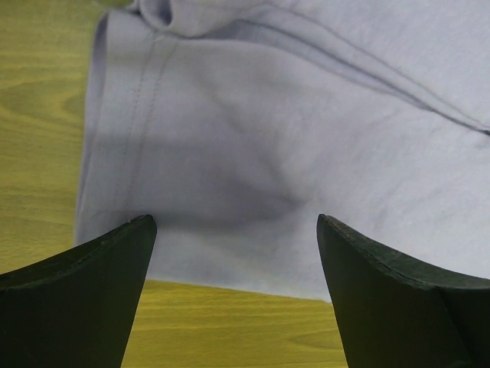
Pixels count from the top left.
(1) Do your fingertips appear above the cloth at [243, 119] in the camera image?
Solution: No.
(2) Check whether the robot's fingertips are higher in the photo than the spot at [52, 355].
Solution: Yes.
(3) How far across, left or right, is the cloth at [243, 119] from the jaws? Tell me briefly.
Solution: Roughly 0.004 m to the right for the cloth.
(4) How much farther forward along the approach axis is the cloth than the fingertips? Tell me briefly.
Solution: The cloth: 0.036 m.
